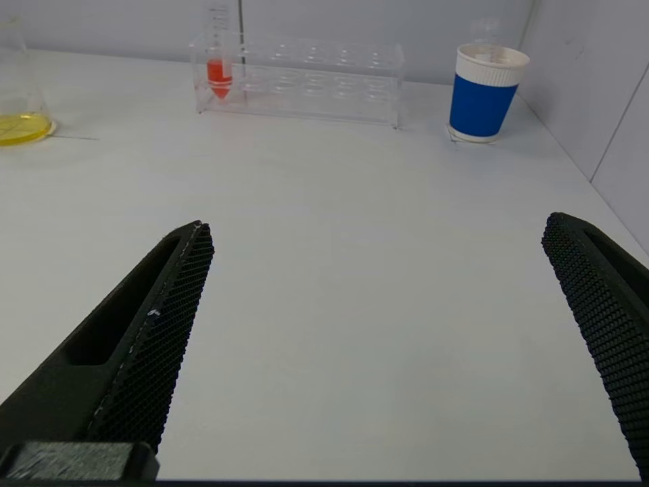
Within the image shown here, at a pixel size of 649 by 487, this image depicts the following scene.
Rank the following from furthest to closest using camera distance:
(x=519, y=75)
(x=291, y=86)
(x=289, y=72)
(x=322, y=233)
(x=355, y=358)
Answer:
(x=289, y=72) → (x=291, y=86) → (x=519, y=75) → (x=322, y=233) → (x=355, y=358)

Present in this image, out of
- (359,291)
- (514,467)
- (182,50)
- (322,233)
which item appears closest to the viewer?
(514,467)

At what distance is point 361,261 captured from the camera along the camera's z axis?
0.33 m

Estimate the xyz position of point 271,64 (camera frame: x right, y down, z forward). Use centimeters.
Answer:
(-7.9, -26.9, 66.8)

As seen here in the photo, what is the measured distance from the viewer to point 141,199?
0.38 meters

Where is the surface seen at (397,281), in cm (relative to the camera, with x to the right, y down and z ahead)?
(5.2, 2.7, 31.2)

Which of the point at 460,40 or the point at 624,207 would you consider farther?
the point at 460,40

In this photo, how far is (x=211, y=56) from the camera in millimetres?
494

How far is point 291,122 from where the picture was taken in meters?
0.51

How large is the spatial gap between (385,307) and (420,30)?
493mm

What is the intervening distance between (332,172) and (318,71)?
0.24 m

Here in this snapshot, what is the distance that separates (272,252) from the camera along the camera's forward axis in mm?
330

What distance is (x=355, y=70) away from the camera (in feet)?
2.18

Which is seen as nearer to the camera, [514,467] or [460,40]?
[514,467]

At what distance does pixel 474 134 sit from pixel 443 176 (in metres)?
0.10

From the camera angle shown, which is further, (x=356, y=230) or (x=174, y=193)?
(x=174, y=193)

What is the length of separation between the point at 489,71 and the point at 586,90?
11.9 centimetres

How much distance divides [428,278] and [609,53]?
32.2cm

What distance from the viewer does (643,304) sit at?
0.08 m

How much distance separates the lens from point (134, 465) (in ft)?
0.20

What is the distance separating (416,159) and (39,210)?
343mm

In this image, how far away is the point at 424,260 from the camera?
33.1 centimetres

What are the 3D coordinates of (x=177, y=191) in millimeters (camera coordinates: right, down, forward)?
(-127, -46, 390)
